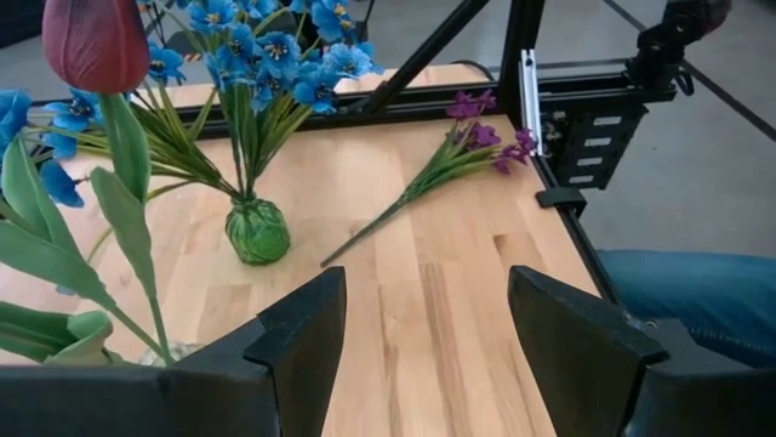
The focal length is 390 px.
- the green vase at (257, 230) grip opening (metres): 0.06
- sensor-to-green vase at (257, 230) distance (metres): 0.42
- the green vase at (257, 230) → the stem at (400, 204) length (metres): 0.18
